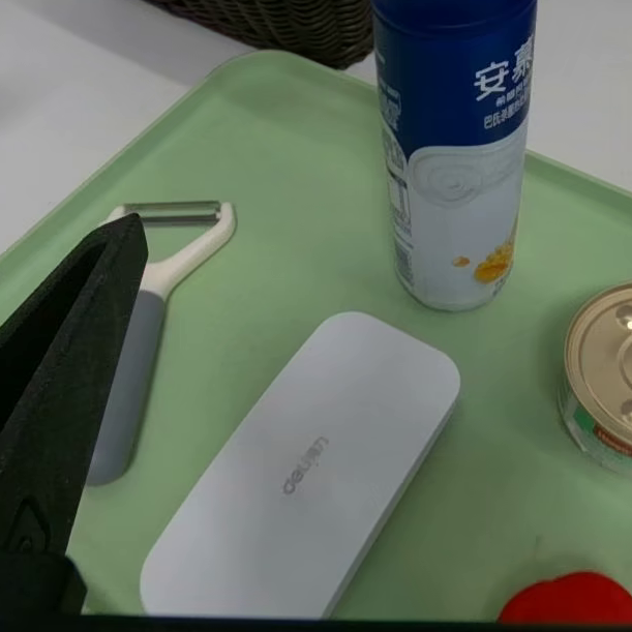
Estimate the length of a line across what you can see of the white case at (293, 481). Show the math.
Actual size ≈ 6.1 cm
Endpoints: (228, 441), (377, 534)
Apparent size = sqrt((377 - 228)^2 + (534 - 441)^2) = 176 px
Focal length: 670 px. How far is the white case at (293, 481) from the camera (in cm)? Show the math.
Depth = focal length * actual size / apparent size = 670 * 6.1 / 176 = 23.2 cm
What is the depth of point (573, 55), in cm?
37.9
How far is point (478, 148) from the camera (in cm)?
21.0
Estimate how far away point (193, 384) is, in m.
0.29
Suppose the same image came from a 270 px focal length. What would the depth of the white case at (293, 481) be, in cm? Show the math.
Depth = focal length * actual size / apparent size = 270 * 6.1 / 176 = 9.4 cm
